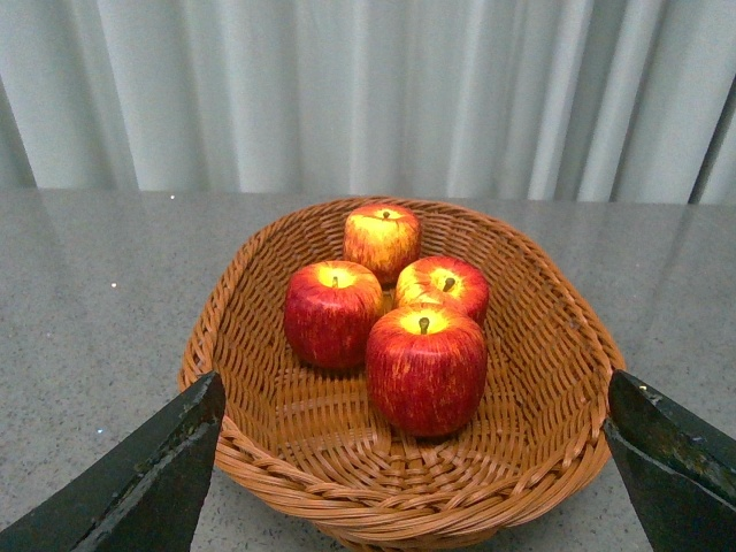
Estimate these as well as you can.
Tell me the along-axis distance from the gripper's tips to the apple basket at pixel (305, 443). (Unit: centimetres) Format: JSON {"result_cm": 10.3}
For a straight-on approach to the apple basket, what lateral and vertical repositioning does the gripper need first in centimetres? Format: JSON Count right and down as positive. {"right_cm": -4.4, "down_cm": 14.0}
